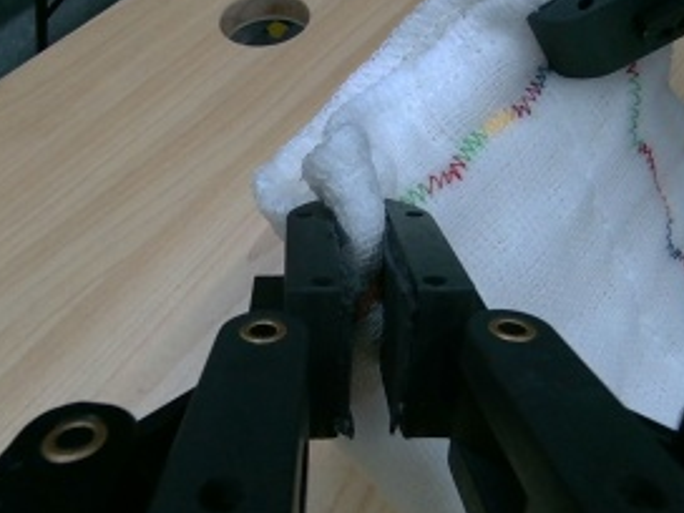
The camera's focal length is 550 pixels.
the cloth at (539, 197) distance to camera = 12 cm.
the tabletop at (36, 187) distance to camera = 24 cm.
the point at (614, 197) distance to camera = 13 cm.
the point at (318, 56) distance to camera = 28 cm.
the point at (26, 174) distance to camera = 24 cm.
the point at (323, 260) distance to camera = 8 cm.
